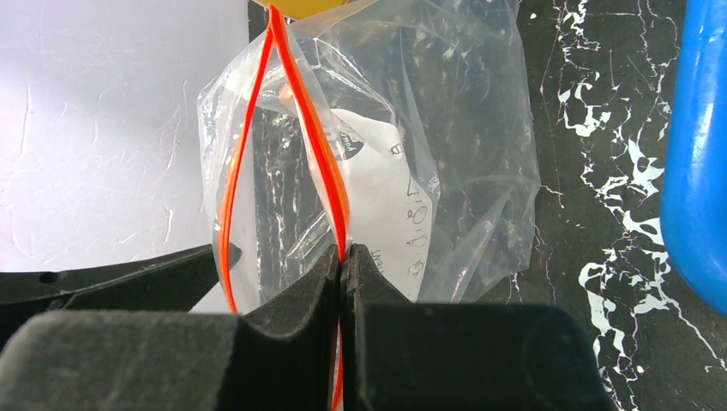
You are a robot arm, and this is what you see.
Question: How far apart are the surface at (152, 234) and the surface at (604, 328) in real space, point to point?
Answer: 63.7 cm.

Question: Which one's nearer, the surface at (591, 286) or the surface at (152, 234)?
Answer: The surface at (591, 286).

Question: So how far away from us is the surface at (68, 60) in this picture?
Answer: 55.4 cm.

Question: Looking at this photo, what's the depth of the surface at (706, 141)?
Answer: 12.7 cm.

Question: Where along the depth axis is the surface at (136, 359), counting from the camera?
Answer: 3.1 cm.

